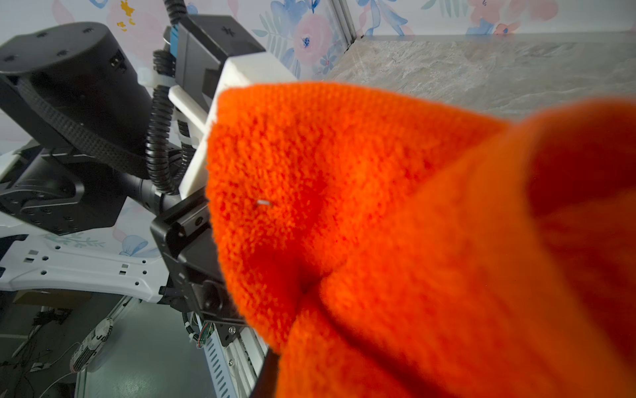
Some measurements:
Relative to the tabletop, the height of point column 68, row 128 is 14.7 inches.
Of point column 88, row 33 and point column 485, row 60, point column 88, row 33 is higher.
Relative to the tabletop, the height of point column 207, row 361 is 0.0 inches.
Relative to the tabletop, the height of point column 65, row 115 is 14.9 inches.
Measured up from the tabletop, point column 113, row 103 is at 14.4 inches.
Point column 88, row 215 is 13.0 inches above the tabletop.
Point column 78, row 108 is 14.8 inches above the tabletop.
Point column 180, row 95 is 14.0 inches above the tabletop.
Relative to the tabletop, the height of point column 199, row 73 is 14.1 inches.
